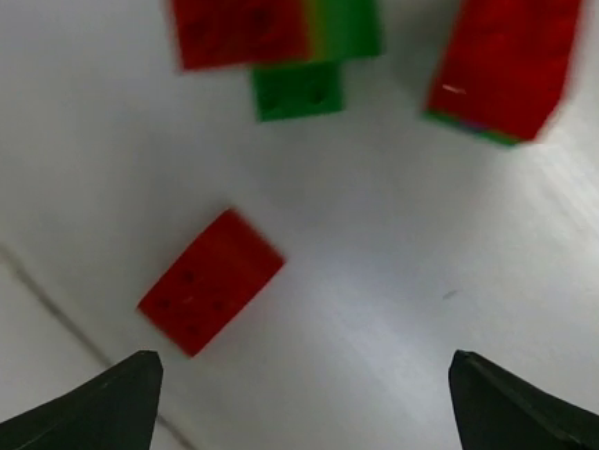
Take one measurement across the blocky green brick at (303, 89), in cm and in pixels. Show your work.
Physical size ≈ 3.0 cm
Edge pixels: (255, 95), (341, 85)
Apparent size = √((341 - 255)² + (95 - 85)²) = 87 px
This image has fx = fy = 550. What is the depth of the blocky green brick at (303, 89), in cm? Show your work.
Depth = focal length × physical size / apparent size = 550 × 3.0 / 87 = 19.0 cm
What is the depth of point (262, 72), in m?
0.183
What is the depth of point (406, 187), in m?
0.200
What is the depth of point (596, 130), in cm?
18.1
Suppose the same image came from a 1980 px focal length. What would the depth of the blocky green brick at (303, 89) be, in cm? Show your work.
Depth = focal length × physical size / apparent size = 1980 × 3.0 / 87 = 68.3 cm
